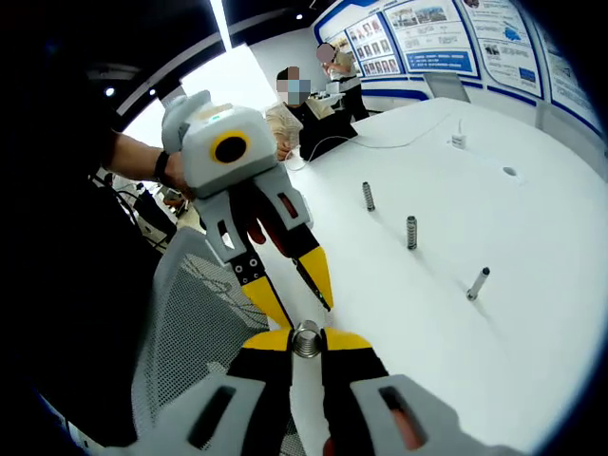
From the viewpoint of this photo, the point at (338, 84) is 186.8 cm away.
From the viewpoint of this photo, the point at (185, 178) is 12.4 cm away.
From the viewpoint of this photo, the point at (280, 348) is 8.0 cm away.
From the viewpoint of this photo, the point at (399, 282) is 24.4 cm away.
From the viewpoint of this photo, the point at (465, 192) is 29.0 cm away.
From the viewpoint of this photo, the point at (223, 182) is 14.5 cm away.
